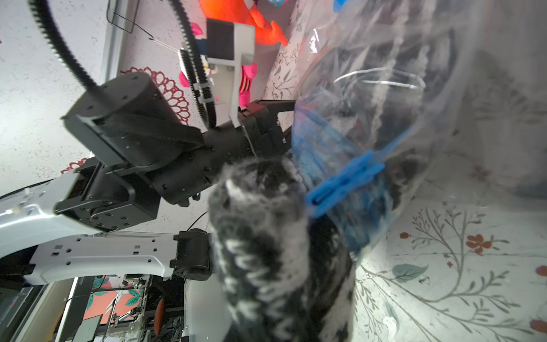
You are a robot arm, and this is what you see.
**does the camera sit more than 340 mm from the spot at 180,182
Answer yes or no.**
no

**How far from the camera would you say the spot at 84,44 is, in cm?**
43.2 cm

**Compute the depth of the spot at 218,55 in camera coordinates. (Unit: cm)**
18.0 cm

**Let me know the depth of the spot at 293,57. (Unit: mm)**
471 mm

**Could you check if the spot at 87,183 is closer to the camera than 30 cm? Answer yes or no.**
yes

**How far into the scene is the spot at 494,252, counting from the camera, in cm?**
13.9 cm

